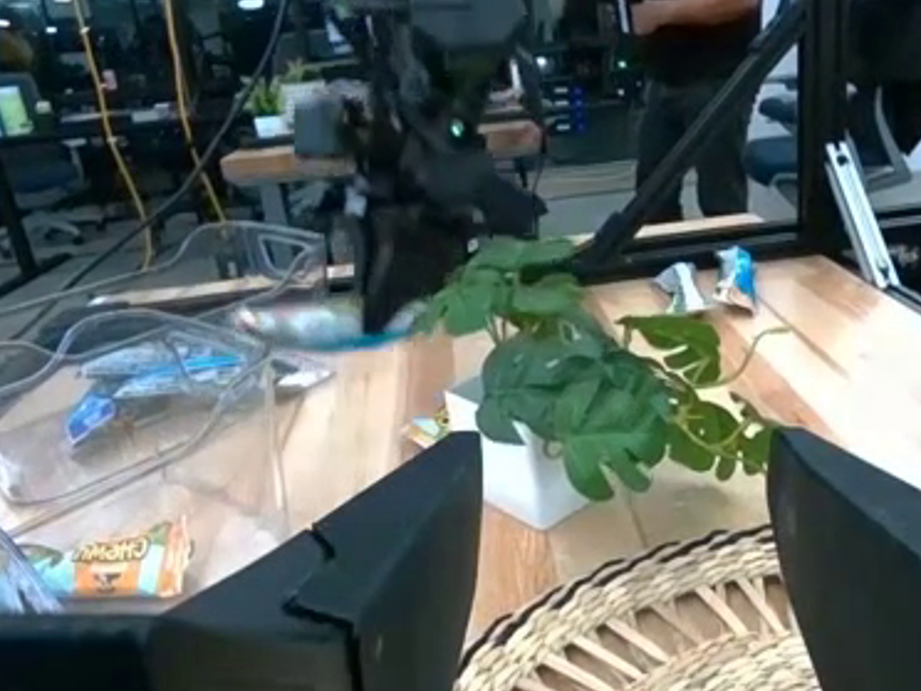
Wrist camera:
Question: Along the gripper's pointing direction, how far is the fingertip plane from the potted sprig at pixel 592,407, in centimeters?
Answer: ~20.6 centimeters

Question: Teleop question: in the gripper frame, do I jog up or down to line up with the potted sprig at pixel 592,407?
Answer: down

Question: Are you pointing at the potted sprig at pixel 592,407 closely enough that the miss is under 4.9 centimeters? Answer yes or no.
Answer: no

